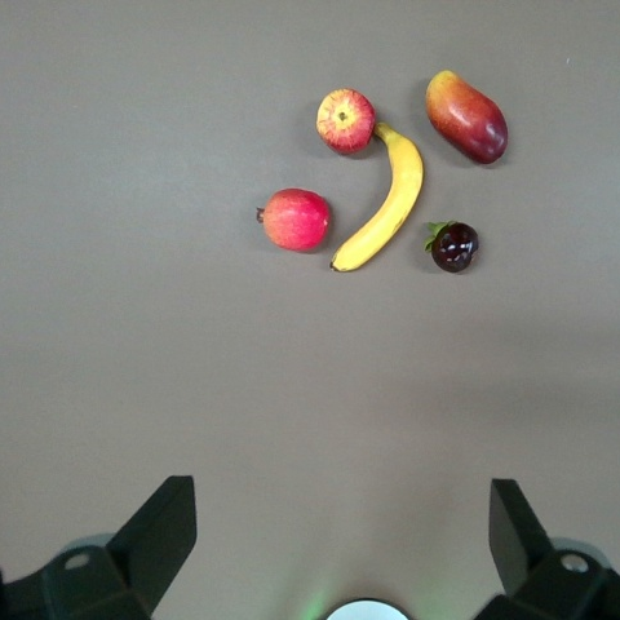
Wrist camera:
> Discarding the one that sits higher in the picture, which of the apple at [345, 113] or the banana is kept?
the banana
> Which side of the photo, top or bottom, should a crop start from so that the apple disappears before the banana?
top
